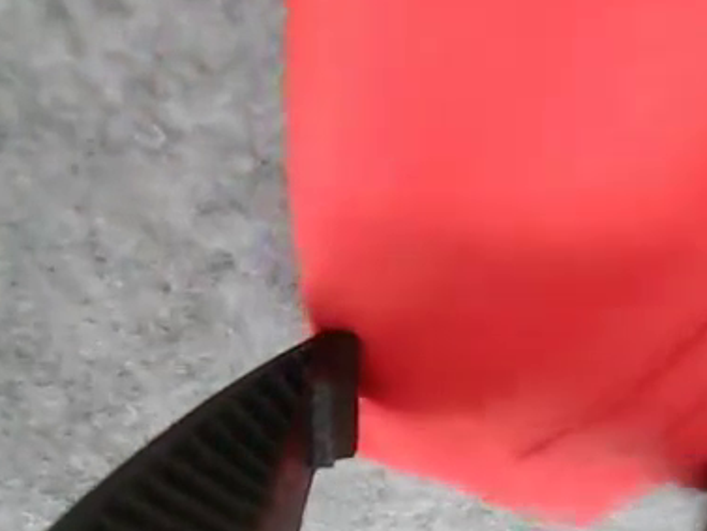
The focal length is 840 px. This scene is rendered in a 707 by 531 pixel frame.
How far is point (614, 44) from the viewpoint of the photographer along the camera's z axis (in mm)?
86

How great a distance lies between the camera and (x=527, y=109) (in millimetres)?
93

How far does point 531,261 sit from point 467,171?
0.016 metres

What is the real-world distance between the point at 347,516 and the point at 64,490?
4.9 cm

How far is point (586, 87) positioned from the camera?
9.0 cm

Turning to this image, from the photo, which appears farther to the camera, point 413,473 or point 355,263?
point 413,473

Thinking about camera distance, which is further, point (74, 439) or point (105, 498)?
point (74, 439)

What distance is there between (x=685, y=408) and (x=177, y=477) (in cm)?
6.9

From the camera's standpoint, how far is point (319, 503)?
5.68 inches

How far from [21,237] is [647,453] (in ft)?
0.301

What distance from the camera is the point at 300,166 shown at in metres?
0.102

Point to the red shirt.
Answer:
(638, 106)

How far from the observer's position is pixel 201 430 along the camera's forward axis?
0.349 feet

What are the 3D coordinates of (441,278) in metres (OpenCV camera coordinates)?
(0.012, 0.002, 0.112)

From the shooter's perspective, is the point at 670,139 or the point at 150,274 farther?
the point at 150,274

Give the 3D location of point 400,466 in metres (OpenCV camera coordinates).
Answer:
(0.008, 0.032, 0.137)

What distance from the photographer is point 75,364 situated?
127mm

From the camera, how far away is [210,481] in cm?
10.0
